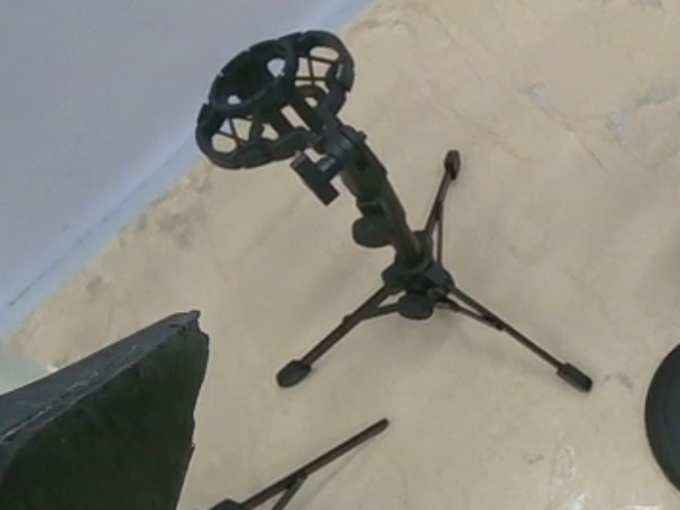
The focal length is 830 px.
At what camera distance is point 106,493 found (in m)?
0.118

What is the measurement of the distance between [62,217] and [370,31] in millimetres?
279

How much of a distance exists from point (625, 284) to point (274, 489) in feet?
0.804

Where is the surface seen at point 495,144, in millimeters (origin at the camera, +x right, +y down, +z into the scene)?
(114, -81, 592)

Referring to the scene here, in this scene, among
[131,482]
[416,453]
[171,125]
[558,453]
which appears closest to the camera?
[131,482]

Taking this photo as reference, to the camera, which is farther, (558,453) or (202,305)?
(202,305)

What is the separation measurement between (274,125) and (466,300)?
154mm

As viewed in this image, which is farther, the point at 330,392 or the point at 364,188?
the point at 330,392

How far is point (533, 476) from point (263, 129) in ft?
0.822

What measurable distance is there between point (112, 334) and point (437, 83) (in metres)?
0.300

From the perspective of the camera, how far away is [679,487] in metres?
0.445

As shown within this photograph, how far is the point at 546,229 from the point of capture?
21.54 inches

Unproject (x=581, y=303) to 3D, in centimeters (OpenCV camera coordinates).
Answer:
(15.5, 3.2, 51.5)

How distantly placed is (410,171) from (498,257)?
0.101 meters

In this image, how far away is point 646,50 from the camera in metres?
0.585

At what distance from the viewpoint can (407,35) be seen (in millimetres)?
669

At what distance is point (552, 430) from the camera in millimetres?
487

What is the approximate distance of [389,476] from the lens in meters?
0.510

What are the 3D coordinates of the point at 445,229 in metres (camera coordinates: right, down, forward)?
(0.075, -0.018, 0.574)

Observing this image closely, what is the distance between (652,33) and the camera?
1.938 ft

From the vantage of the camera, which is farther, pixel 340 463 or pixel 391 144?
pixel 391 144

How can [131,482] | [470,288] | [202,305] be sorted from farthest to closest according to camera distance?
1. [202,305]
2. [470,288]
3. [131,482]

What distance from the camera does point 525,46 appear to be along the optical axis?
62.3cm
